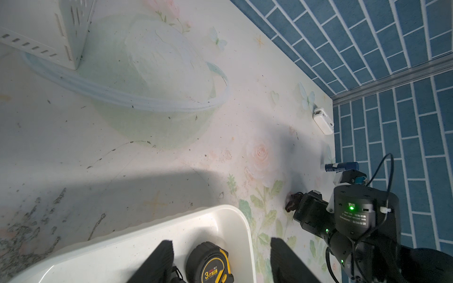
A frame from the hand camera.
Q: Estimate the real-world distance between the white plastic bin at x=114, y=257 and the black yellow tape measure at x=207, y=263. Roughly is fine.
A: approx. 11cm
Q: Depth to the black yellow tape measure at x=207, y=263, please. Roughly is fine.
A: approx. 22cm
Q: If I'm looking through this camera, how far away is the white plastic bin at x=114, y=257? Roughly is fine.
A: approx. 18cm
